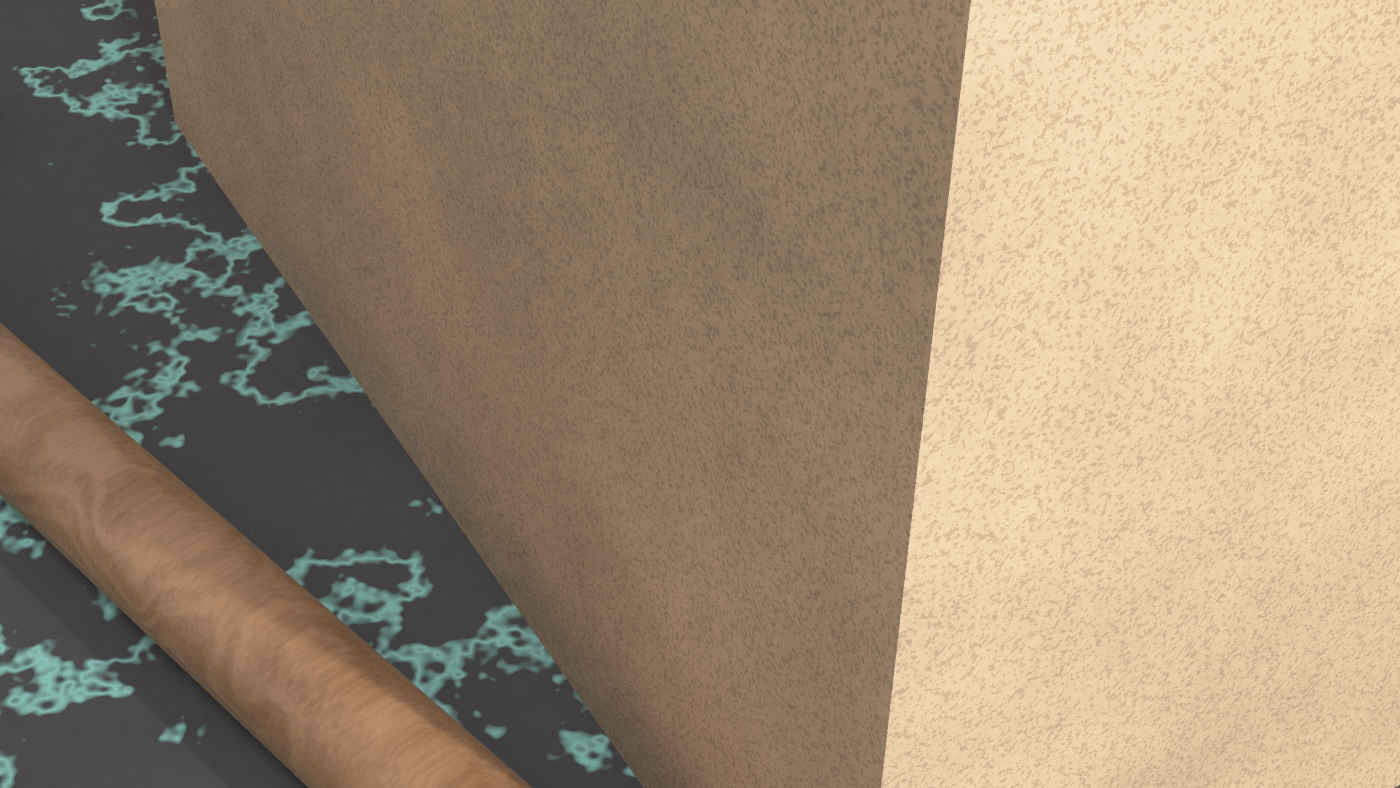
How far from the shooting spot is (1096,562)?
0.973 ft

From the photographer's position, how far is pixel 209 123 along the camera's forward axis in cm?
51.2

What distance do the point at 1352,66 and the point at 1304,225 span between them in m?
0.023

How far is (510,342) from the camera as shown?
377mm

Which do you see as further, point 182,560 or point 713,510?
point 182,560

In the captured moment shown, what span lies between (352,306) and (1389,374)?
8.84 inches

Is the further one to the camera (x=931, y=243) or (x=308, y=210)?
(x=308, y=210)

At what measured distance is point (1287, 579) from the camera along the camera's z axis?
0.328 metres

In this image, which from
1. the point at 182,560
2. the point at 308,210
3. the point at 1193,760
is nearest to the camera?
the point at 1193,760

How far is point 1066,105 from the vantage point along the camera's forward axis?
0.237m

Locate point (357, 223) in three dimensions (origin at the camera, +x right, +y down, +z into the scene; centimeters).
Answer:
(-6.7, -3.3, 43.4)

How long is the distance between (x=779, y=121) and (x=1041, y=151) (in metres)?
0.037

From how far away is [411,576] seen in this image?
43.1 centimetres

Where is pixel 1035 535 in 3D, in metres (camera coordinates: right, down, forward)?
(0.043, 0.018, 0.285)

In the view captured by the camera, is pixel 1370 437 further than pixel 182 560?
No

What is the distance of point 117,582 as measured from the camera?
15.95 inches

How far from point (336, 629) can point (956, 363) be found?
17.0 cm

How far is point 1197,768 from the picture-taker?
350 millimetres

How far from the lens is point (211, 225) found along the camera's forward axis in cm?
51.3

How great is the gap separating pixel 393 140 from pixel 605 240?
8.6 cm

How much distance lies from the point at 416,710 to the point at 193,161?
204 mm

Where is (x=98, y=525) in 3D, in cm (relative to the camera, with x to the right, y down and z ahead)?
(-11.1, 2.4, 40.8)

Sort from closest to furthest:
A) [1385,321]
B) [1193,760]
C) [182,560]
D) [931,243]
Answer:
[931,243]
[1385,321]
[1193,760]
[182,560]
